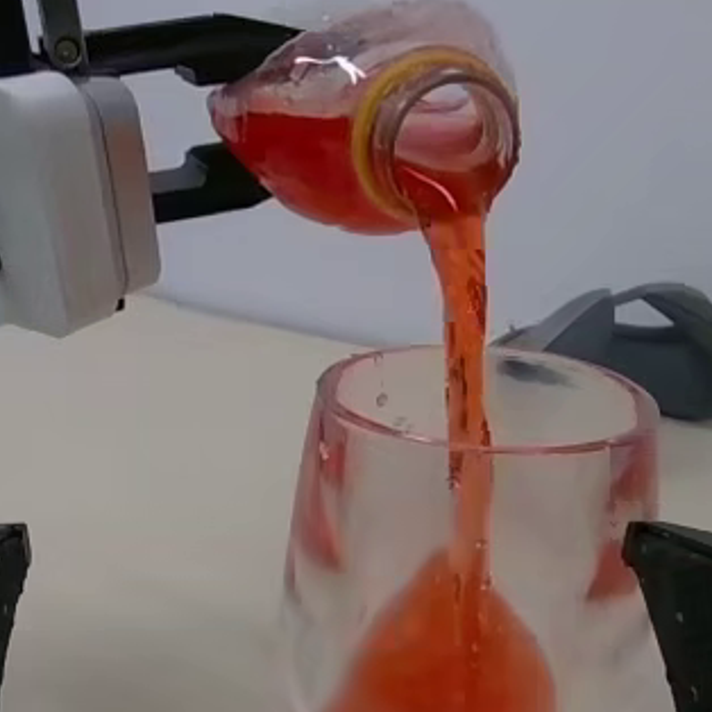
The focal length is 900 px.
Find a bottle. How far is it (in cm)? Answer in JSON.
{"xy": [377, 125], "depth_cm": 16.2}
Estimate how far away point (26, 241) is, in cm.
19.0
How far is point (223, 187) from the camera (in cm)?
21.6
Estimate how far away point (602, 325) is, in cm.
57.7
